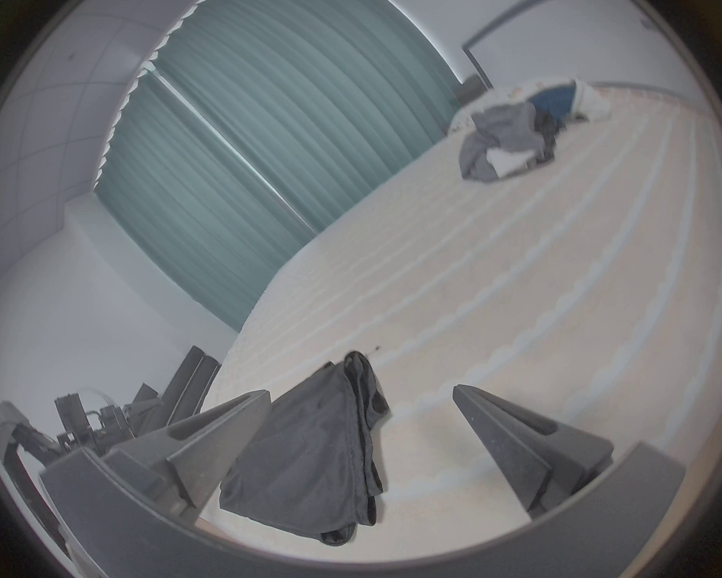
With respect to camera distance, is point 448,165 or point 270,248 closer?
point 448,165

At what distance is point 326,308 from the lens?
0.460 meters

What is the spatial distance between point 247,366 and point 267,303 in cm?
45.6

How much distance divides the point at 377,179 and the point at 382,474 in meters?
1.651

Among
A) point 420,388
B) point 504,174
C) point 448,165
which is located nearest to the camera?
point 420,388

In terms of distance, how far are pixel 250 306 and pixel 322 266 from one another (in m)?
1.730

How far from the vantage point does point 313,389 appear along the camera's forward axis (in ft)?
0.879

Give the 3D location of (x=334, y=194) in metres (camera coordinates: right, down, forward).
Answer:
(-0.206, -0.746, 1.487)

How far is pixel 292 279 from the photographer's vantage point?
36.27 inches

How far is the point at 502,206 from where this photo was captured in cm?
28.8

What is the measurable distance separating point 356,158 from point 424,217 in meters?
1.219

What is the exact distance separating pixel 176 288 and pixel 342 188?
2.113 meters

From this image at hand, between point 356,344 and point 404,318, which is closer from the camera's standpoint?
point 404,318

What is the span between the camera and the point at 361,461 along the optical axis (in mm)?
157

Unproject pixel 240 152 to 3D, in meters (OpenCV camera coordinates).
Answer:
(-0.931, -1.067, 1.231)

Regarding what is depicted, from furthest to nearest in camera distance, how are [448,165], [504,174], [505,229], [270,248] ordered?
[270,248], [448,165], [504,174], [505,229]

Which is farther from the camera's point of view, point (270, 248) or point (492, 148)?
point (270, 248)

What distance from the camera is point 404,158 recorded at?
4.471 feet

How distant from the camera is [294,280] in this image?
0.886 metres

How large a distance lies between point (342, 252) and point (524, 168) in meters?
0.562

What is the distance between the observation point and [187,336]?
1651mm

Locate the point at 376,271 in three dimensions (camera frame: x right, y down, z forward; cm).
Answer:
(3.3, -3.7, 42.6)

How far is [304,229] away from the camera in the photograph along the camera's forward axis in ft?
5.331
